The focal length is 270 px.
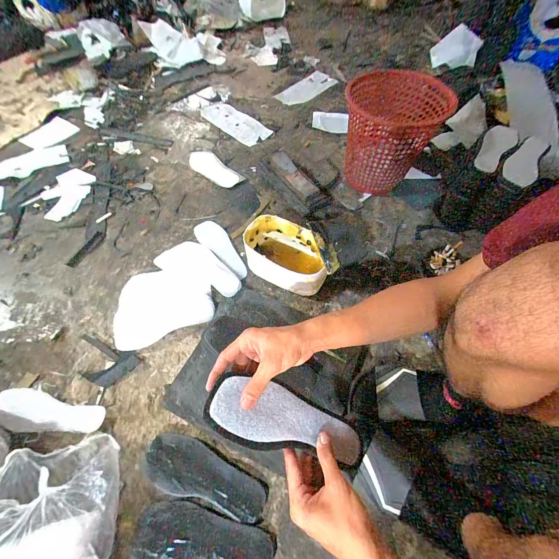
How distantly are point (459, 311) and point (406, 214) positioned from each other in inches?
24.14

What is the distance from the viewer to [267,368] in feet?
1.089

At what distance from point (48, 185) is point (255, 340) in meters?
0.897

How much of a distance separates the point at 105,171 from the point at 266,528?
1022 mm

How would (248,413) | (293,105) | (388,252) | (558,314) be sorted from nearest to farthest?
(558,314) → (248,413) → (388,252) → (293,105)

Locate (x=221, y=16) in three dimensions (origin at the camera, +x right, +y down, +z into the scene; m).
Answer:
(-0.328, -1.480, 1.500)

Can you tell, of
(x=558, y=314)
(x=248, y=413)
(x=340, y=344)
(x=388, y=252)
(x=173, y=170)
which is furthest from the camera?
(x=173, y=170)

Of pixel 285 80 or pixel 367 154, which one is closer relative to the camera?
pixel 367 154

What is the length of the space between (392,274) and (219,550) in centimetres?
63.6

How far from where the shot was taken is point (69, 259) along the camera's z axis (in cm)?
69.6

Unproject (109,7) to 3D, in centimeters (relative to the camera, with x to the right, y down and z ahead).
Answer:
(-81.7, -131.0, 128.2)

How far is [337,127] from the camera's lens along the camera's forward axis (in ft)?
3.159

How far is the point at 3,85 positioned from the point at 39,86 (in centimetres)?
13.5

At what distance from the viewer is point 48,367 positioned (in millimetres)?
566

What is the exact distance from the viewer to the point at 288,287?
617 millimetres

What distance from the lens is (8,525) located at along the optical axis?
0.351 m

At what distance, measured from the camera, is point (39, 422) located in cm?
51.1

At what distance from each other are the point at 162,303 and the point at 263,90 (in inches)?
36.95

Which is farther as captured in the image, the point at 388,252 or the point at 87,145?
the point at 87,145

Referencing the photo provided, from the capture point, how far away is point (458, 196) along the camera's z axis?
72.1cm

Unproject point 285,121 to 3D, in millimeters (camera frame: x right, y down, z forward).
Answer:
(23, -581, 982)

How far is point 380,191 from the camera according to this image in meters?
0.797

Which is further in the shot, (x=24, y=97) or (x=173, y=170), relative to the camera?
(x=24, y=97)
